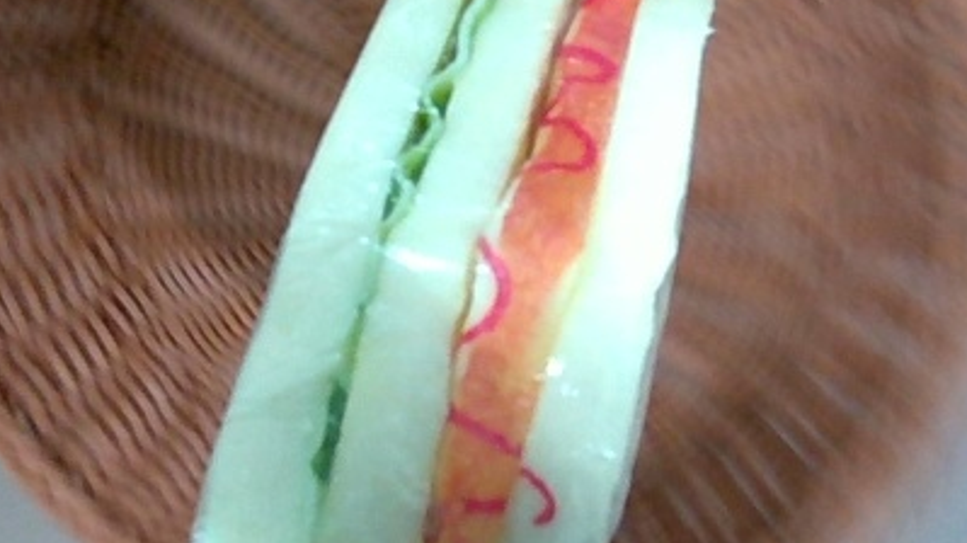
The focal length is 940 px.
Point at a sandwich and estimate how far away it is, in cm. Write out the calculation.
Position in the image: (413, 500)
Edges: (257, 323), (644, 415)
Span in pixels = √((644 - 257)² + (415 - 323)²) = 398 px
True span ≈ 4.9 cm
Distance = focal length · true span / span in pixels = 940 · 4.9 / 398 = 11.6 cm
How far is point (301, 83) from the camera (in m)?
0.286
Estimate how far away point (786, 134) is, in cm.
26.9
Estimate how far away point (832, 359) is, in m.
0.272
